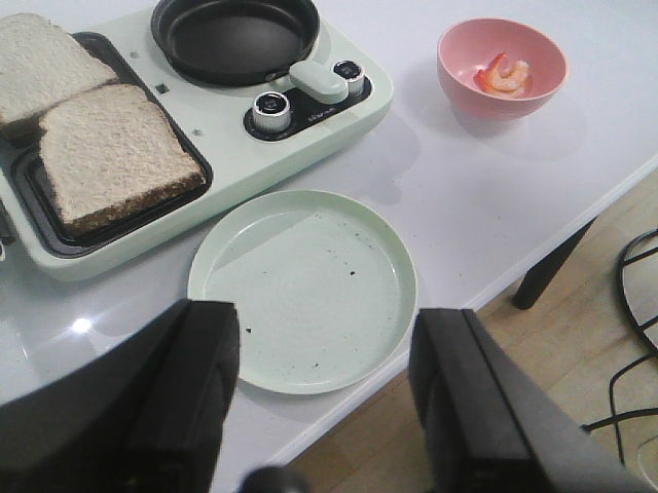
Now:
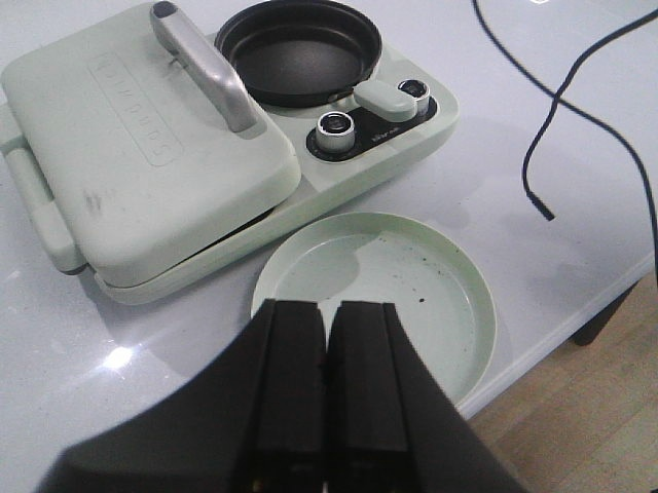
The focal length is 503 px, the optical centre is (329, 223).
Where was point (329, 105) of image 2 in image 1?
[267, 84]
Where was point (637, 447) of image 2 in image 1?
[570, 402]
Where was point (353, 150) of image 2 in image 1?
[289, 129]
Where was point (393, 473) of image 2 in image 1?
on the gripper
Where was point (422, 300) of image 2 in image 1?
[352, 273]
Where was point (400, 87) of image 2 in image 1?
[335, 69]
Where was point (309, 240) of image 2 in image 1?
[247, 217]
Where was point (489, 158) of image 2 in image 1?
[423, 137]
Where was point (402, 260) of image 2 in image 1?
[336, 235]
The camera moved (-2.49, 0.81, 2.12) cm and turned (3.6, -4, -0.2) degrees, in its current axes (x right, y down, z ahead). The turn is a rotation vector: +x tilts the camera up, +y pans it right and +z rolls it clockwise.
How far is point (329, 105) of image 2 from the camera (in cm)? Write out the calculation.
Same point in image 1: (267, 84)
Lens distortion: small
Without the rotation = (267, 84) rotated by (-3.6, 4, 0.2) degrees = (303, 118)
Parallax in x = 303 - 329 = -26 px
Pixels from centre = 303 - 329 = -26 px
Depth = (focal length * move right - pixels from centre * move ahead) / parallax = (503 * (-2.49) - (-26) * 2.12) / (-26) = (-1252.47 - (-55.12)) / (-26) = -1197.35 / (-26) = 46.1 cm
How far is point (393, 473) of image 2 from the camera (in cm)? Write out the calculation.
Same point in image 1: it moves with the camera, so can't triangulate
Estimated depth ~ 7.1 cm
